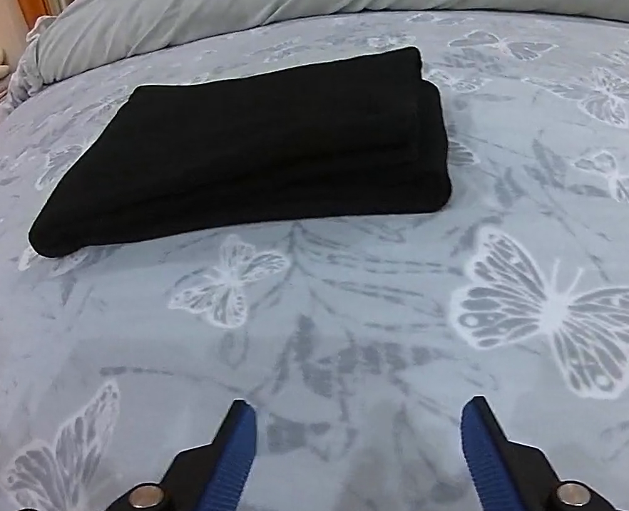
Question: What distance is the spot at pixel (389, 137) from the camera at? Use a full sentence.
Answer: From where the picture was taken, the spot at pixel (389, 137) is about 24.8 cm away.

Question: How much distance separates the camera from the spot at pixel (34, 239)? Use a full sentence.
Answer: The camera's distance to the spot at pixel (34, 239) comes out to 30.8 cm.

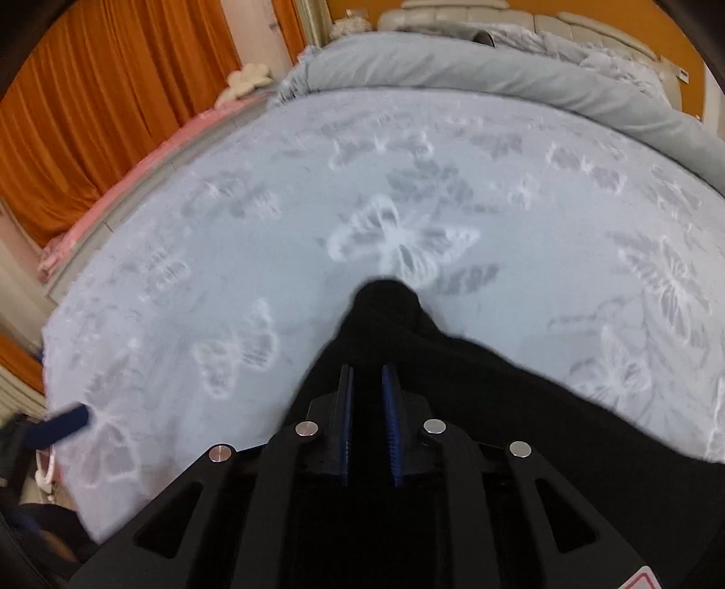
Question: What distance is the spot at pixel (441, 402) from the camera at? Use a full sentence.
Answer: From where the picture was taken, the spot at pixel (441, 402) is about 12.3 cm away.

Question: How much distance separates the camera from the spot at pixel (537, 272)? Use a full sentence.
Answer: The camera's distance to the spot at pixel (537, 272) comes out to 17.6 cm.

